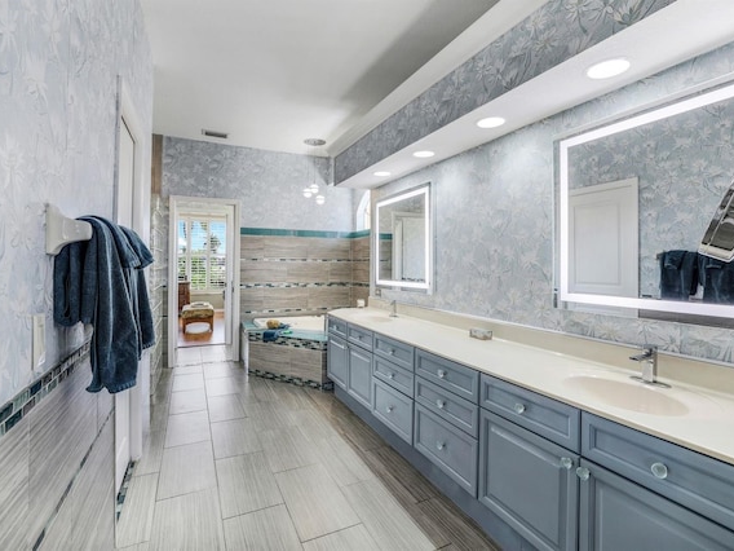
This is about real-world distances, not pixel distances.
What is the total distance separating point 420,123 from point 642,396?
2062mm

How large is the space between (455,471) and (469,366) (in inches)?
23.1

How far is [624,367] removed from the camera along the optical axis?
182 centimetres

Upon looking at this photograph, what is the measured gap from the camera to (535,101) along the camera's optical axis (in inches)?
80.3

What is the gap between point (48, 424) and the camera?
1093 millimetres

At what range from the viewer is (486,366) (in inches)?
76.4

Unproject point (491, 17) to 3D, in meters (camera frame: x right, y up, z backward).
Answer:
(0.60, 1.24, -1.91)

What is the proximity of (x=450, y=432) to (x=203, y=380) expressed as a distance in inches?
130

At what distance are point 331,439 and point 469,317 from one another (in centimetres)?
140

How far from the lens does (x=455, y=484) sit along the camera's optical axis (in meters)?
2.24

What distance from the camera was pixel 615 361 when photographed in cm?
186

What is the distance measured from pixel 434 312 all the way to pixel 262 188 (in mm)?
3306

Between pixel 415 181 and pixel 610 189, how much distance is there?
1.90 meters

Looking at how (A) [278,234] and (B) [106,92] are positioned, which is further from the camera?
(A) [278,234]

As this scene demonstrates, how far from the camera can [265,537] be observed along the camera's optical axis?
1.99 meters

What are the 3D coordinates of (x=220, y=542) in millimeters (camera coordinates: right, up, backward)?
(-704, -1286, -1957)

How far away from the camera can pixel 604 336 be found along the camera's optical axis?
1969 millimetres

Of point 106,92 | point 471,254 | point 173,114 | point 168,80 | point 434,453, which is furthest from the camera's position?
point 173,114

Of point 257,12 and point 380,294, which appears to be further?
point 380,294

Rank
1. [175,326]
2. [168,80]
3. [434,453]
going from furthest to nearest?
[175,326]
[168,80]
[434,453]

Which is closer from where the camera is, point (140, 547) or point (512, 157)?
point (140, 547)

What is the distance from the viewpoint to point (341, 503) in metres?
2.26

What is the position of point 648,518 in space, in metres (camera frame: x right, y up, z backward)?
(0.88, -0.75, -1.22)
